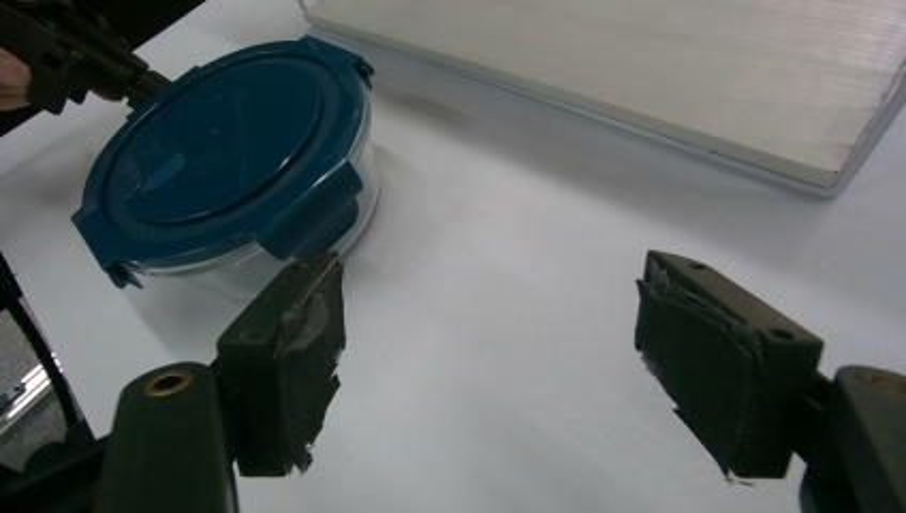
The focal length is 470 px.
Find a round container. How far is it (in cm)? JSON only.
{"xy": [233, 182], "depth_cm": 19.7}
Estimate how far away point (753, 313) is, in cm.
7.5
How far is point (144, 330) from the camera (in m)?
0.261
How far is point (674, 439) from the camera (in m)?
0.171
